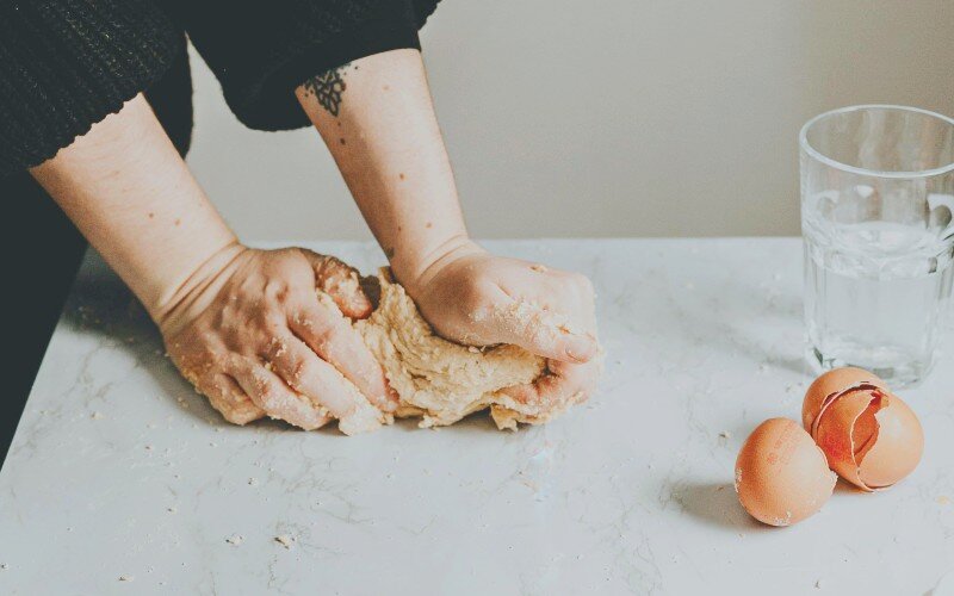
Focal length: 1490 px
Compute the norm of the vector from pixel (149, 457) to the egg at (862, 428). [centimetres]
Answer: approx. 33.2 centimetres
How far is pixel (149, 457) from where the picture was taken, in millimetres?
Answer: approx. 714 millimetres
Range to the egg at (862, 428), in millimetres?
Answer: approx. 661 millimetres
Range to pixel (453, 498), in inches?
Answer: approx. 26.8 inches
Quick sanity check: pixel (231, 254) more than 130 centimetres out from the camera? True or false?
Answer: false
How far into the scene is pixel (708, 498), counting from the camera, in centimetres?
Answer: approx. 67.0 centimetres
